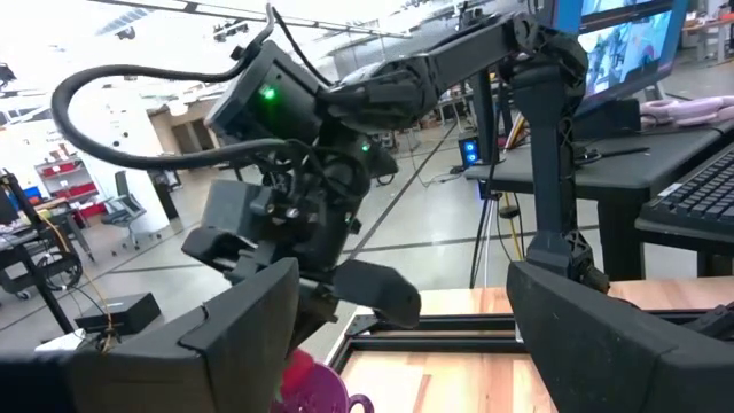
Who's farther from the camera here, point column 101, row 203 or point column 45, row 288?
Point column 101, row 203.
Tell me the distance from the camera to point column 670, row 68. Use cm.
103 cm.
Does point column 540, row 65 or point column 22, row 163 sit farther from the camera?
Point column 22, row 163.
Is point column 307, row 24 less than 400 cm from the camera? (yes/no)
No.
Judging from the image, how far is point column 670, row 68 from point column 33, row 86 (cm)?
552 cm.
Depth of point column 33, row 86 from the viewer (cm)?
403 cm.
Could you tell me how far apart point column 540, row 65 and point column 22, row 163 really are (cm)?
618 cm.
